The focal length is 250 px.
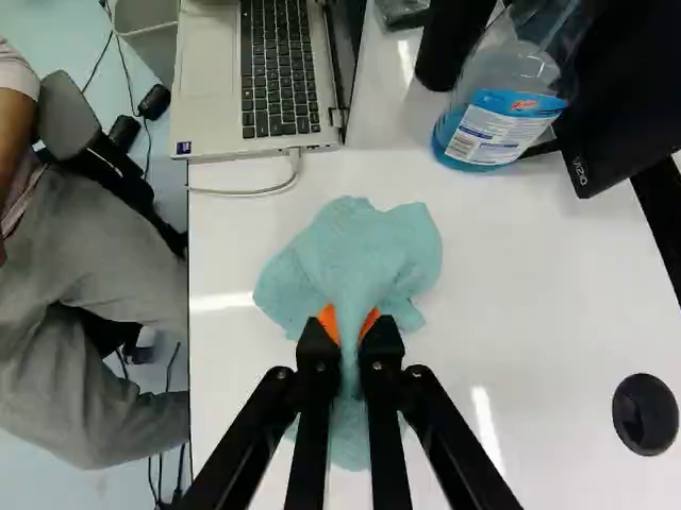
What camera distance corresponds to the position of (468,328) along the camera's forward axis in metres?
0.288

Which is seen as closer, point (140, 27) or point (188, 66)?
point (188, 66)

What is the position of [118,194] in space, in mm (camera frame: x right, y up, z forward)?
(-526, 160, 574)

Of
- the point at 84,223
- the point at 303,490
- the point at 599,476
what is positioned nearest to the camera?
the point at 303,490

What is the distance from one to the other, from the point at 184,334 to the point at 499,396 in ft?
1.741

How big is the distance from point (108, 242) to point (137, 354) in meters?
0.676

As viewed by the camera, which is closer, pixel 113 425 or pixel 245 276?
pixel 245 276

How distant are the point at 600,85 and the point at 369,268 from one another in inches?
12.19

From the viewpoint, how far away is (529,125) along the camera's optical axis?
25.5 cm

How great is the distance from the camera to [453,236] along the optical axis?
315 mm

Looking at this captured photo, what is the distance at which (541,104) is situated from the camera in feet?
0.759

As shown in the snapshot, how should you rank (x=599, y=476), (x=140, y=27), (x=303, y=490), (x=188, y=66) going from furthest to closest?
(x=140, y=27), (x=188, y=66), (x=599, y=476), (x=303, y=490)

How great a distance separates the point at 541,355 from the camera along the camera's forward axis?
0.283 meters

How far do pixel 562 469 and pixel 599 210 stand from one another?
0.311 meters

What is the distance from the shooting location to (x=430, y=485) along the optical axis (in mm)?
251

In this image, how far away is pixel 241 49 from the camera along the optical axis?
355 millimetres

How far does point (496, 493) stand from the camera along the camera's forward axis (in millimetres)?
77

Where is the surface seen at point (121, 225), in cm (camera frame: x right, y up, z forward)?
(-44.8, 7.8, 49.8)

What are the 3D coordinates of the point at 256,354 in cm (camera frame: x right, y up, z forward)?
(-10.0, -9.7, 27.7)

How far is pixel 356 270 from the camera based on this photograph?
5.61 inches

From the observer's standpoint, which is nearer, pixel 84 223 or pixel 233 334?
pixel 233 334

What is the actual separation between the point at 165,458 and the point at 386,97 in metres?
1.310

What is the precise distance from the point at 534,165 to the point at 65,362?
2.787 feet
